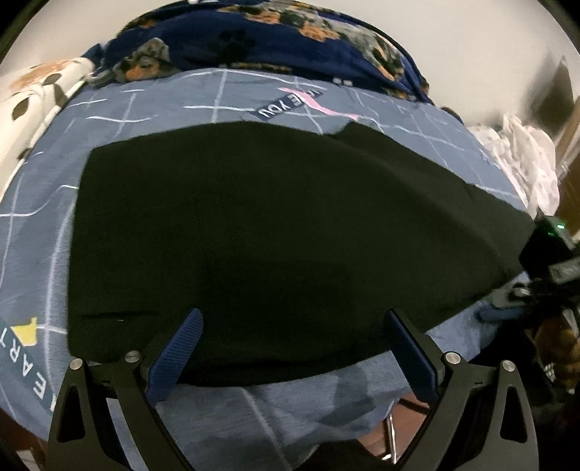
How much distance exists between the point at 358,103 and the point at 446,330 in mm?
372

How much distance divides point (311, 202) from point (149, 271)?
0.113 metres

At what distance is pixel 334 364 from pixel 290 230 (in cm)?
8.7

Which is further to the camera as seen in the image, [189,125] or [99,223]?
[189,125]

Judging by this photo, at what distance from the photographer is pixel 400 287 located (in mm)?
152

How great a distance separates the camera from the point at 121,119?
20.0 centimetres

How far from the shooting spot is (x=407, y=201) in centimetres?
19.4

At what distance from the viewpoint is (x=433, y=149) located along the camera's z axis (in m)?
0.336

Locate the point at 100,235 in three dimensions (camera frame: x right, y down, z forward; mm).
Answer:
(-112, -1, 101)

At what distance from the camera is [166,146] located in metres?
0.137

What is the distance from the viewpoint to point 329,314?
0.130 meters

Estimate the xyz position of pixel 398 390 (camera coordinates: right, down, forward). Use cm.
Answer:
(7.1, 10.1, 11.3)

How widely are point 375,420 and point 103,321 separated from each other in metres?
0.172

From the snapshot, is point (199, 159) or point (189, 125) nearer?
point (199, 159)

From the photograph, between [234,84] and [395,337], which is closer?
[395,337]

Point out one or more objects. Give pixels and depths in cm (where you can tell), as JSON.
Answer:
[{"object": "blue grid-print bedsheet", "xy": [150, 107], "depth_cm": 22.2}, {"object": "navy dog-print blanket", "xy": [269, 32]}]

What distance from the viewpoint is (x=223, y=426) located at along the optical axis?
0.082 m

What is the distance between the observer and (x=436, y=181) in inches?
9.93
